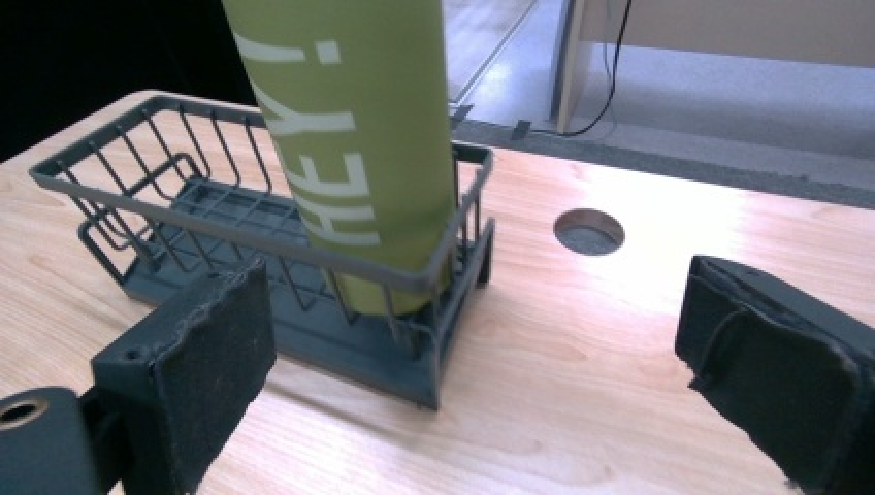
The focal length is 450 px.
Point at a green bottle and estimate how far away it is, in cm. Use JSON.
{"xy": [345, 62], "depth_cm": 13.2}
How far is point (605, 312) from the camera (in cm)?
27.2
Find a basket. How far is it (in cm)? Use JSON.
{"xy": [213, 196], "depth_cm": 31.2}
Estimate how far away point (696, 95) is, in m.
1.789
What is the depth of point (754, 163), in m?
1.466
